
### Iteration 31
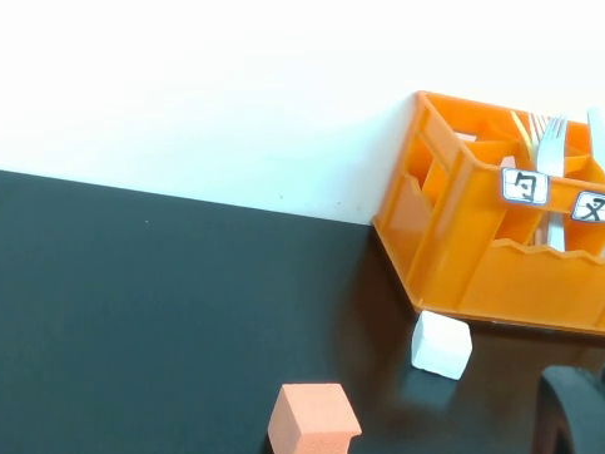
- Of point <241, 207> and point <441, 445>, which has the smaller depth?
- point <441, 445>

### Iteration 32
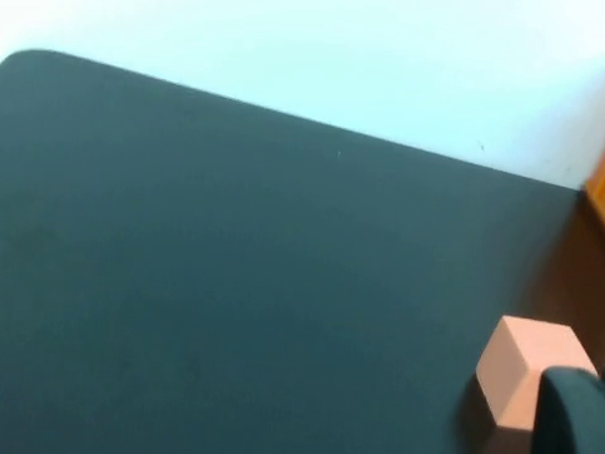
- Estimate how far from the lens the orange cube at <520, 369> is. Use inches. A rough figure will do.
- 13 inches
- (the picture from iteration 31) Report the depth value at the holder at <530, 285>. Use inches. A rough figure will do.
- 23 inches
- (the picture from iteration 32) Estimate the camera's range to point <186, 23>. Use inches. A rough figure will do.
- 22 inches
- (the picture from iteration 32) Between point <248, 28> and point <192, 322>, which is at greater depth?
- point <248, 28>
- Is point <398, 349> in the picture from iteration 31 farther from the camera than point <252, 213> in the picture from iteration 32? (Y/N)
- Y
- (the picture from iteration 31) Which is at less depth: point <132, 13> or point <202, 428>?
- point <202, 428>
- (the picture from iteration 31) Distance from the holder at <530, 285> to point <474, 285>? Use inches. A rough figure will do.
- 2 inches
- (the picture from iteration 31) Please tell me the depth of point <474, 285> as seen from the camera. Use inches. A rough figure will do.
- 23 inches
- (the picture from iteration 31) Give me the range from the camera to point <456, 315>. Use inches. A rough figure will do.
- 24 inches
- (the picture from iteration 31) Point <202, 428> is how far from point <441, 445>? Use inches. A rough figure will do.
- 6 inches
